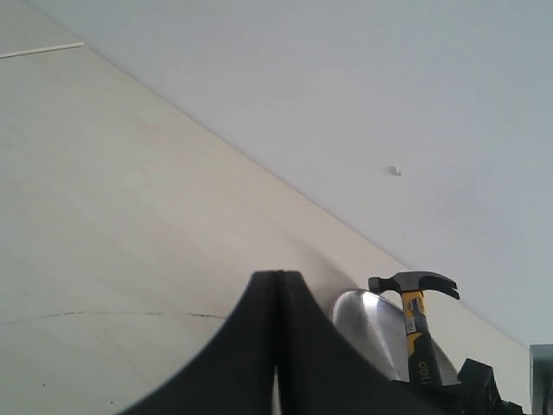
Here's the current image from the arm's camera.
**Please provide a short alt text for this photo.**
A hammer with a black and orange handle is seen with a shiny metallic round object on a pale surface.

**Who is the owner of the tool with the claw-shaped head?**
The photo cannot show that.

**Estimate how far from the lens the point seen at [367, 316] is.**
about 51.8 cm

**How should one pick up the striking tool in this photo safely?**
Grip it firmly by the handle.

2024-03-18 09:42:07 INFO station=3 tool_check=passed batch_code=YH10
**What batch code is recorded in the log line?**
The recorded batch code is YH10.

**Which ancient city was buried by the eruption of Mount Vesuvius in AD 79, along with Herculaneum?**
Pompeii.

